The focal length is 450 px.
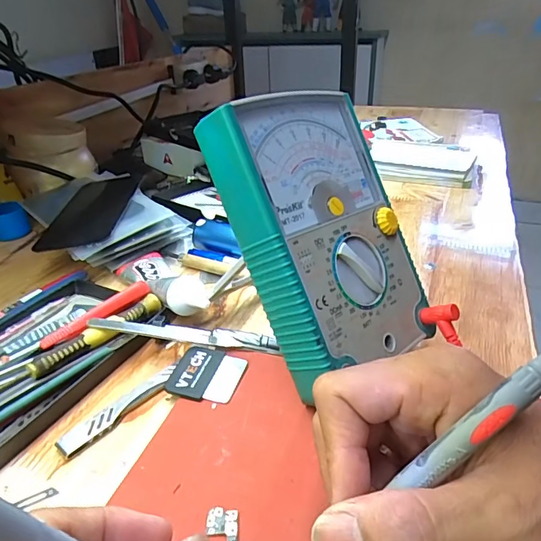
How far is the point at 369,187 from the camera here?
28.7 centimetres

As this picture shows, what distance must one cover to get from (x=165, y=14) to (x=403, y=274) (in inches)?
99.41

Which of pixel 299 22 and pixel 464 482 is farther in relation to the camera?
pixel 299 22

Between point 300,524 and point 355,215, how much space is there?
0.164 meters

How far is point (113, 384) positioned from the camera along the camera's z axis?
0.941 ft

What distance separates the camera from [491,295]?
0.360 m

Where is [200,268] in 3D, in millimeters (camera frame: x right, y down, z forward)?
(-62, -2, 403)

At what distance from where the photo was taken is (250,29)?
7.364ft

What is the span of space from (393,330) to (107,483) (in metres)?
0.173

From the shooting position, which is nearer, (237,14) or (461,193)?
(461,193)

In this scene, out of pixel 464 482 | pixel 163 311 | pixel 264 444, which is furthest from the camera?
pixel 163 311

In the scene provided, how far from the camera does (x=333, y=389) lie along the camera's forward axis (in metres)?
0.162

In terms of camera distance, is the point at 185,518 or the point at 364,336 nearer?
the point at 185,518

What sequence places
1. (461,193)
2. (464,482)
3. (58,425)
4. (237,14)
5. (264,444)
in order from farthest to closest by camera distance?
(237,14) > (461,193) > (58,425) > (264,444) > (464,482)

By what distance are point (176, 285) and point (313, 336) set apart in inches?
5.43

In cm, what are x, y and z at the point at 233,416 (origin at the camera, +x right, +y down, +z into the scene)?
(-2.1, 8.1, 25.3)

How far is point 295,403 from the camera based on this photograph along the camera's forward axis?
25.8cm

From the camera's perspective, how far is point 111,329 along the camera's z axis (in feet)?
0.959

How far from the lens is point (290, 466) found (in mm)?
225

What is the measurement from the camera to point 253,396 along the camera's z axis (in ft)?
0.872

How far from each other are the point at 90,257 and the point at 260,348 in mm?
169

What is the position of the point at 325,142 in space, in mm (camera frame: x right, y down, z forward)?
(33, -77, 271)

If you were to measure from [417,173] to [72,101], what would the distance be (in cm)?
47.2
